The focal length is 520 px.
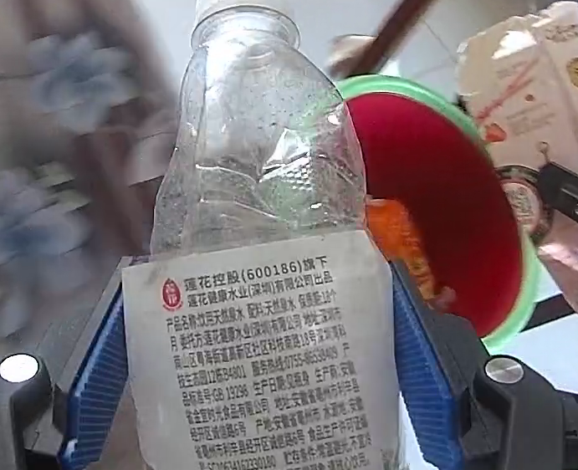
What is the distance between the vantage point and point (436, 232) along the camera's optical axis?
0.534m

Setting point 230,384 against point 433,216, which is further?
point 433,216

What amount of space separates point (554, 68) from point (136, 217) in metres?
0.195

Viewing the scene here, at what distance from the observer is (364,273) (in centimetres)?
10.1

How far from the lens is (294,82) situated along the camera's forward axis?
0.117 meters

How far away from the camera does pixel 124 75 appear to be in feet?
0.827

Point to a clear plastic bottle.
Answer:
(263,249)

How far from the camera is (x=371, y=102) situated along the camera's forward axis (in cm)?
42.8

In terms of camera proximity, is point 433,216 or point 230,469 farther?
point 433,216

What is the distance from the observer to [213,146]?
107mm

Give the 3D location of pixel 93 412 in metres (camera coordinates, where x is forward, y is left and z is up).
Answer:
(0.079, 0.032, -0.031)

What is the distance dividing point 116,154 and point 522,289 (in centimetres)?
33.5

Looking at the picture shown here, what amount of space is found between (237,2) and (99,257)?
0.132 m

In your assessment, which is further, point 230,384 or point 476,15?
point 476,15

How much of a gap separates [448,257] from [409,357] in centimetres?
44.7

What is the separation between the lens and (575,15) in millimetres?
175

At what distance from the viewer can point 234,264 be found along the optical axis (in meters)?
0.095

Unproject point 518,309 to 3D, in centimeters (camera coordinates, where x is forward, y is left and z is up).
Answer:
(38.3, -18.3, -6.6)
